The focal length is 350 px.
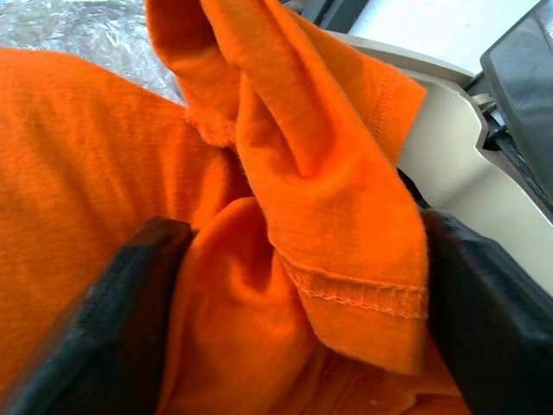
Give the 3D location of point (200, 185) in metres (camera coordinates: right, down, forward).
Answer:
(-0.022, -0.005, 0.103)

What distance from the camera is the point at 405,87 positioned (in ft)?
0.352

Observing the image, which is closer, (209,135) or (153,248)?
(153,248)

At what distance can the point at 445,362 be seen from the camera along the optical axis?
78mm

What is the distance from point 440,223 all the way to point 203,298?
0.190 feet

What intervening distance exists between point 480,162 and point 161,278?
29.7 cm

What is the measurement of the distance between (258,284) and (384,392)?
0.040 m

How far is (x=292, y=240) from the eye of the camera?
76 millimetres

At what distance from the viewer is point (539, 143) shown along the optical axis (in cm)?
27.1

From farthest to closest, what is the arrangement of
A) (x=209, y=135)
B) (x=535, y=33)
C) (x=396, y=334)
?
(x=535, y=33), (x=209, y=135), (x=396, y=334)

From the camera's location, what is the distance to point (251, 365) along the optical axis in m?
0.078

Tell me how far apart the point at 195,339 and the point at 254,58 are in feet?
0.211

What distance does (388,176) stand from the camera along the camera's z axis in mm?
73

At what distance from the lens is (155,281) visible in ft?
0.235

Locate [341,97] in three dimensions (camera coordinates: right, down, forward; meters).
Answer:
(0.014, -0.023, 0.076)

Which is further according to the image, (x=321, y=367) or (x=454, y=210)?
(x=454, y=210)

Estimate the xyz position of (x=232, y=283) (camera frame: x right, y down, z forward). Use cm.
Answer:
(-1.1, 2.0, 8.6)

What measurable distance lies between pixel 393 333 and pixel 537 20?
313 mm

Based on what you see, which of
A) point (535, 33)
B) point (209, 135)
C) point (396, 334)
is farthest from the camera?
point (535, 33)

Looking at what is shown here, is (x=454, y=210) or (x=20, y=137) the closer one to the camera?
(x=20, y=137)

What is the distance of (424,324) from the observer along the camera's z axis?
72mm

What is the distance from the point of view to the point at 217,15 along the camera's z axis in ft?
0.247

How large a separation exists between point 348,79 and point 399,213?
0.153ft
